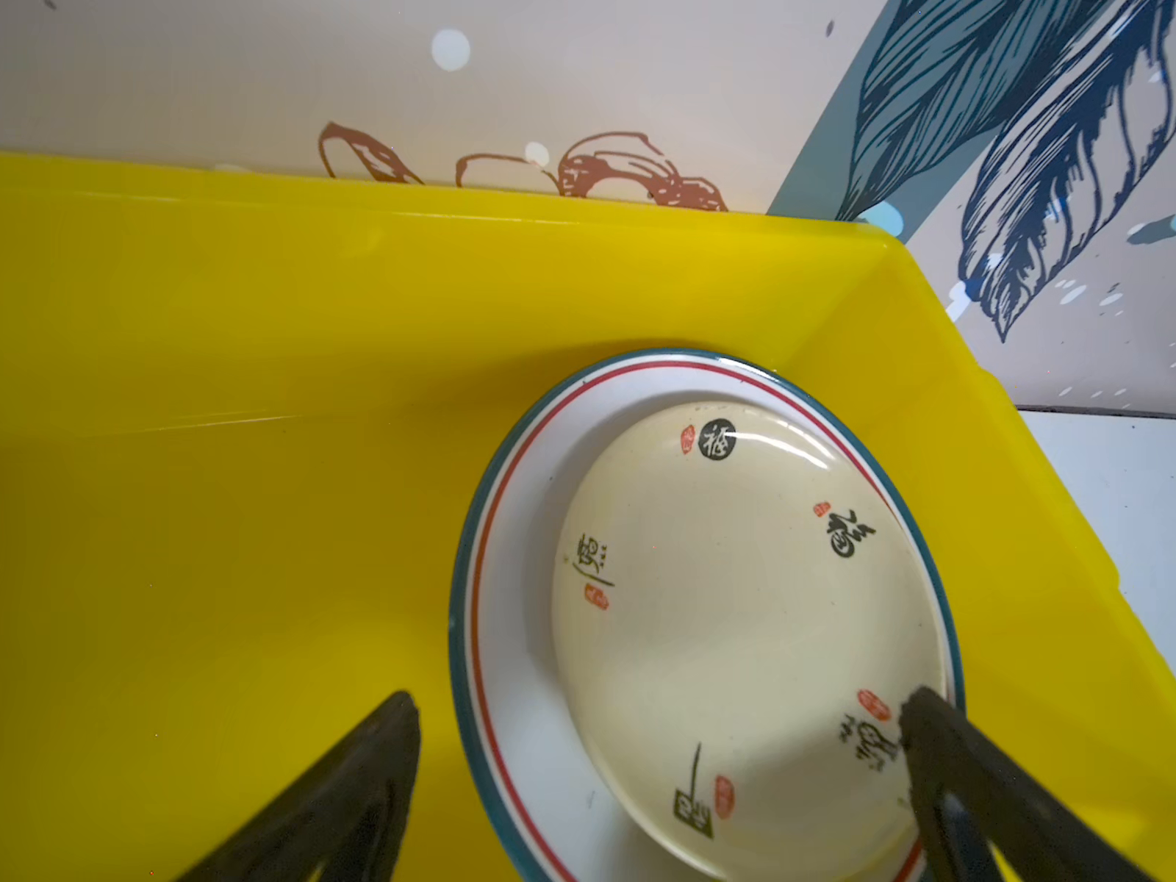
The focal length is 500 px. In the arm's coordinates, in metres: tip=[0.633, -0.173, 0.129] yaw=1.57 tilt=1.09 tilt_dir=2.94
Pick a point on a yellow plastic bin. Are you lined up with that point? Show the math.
Yellow plastic bin: at (253, 359)
Going straight down, the gripper lands at: (575, 741)
Offset right in the image ≈ -0.115 m
Offset up in the image ≈ 0.099 m
Image right, in the arm's axes = (cos(yaw), sin(yaw)) = (cos(1.57), sin(1.57)) = (0.001, 1.000)
Image up, in the arm's axes = (-sin(yaw), cos(yaw)) = (-1.000, 0.001)
Move = offset right × image right + offset up × image up = -0.115 × (0.001, 1.000) + 0.099 × (-1.000, 0.001) = (-0.099, -0.115) m
Goal = tip + move = (0.633, -0.173) + (-0.099, -0.115) = (0.534, -0.288) m
Length of the move = √((-0.099)² + (-0.115)²) = 0.152 m
Lined up (within 0.02 m)? 0.152 ≥ 0.02, so no
